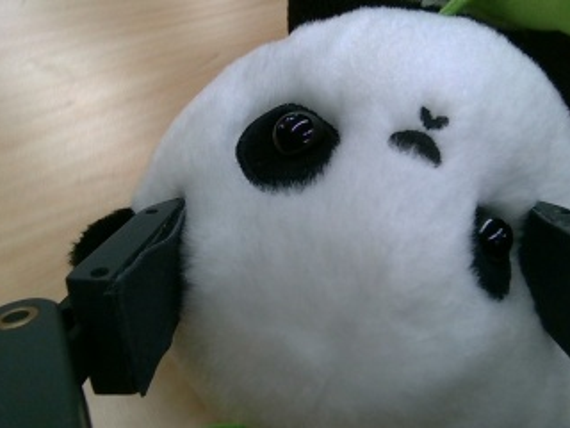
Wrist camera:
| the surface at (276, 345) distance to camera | 0.082 m. |
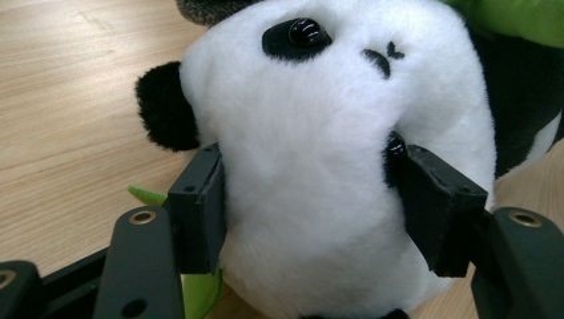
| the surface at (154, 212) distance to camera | 0.067 m. |
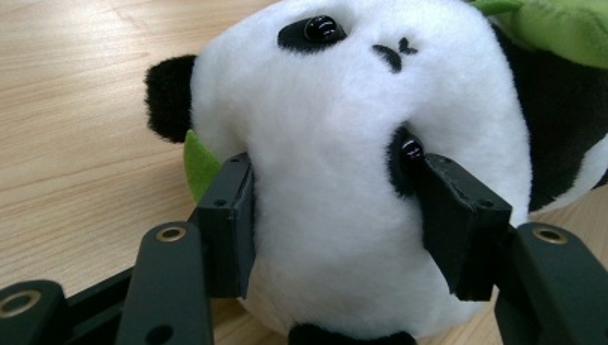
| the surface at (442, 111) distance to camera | 0.083 m. |
